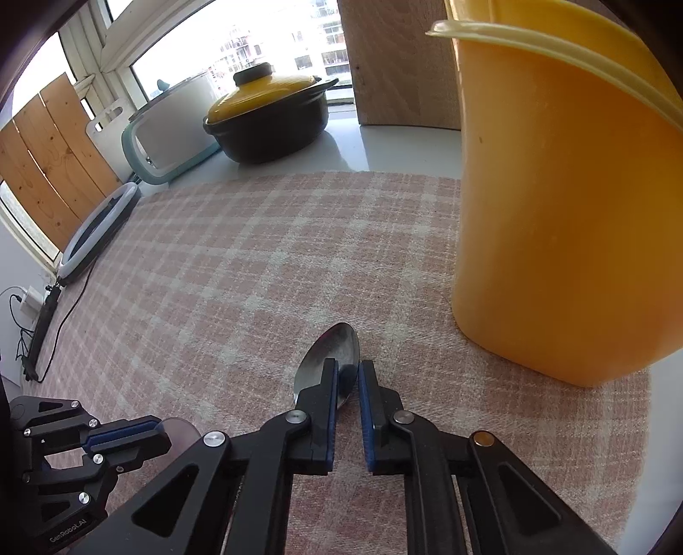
**Roughly how far is the surface at <299, 307> from the surface at <441, 179> in the actual scene (m)?**
0.161 meters

**Let me know the depth of the surface at <238, 285>. Measure in m.**
0.181 meters

**Which of the surface at <299, 307> and the surface at <241, 242> is at the front, depth-wise?**
the surface at <299, 307>

**The surface at <441, 179> or the surface at <239, 168>, farther from camera?**
the surface at <239, 168>

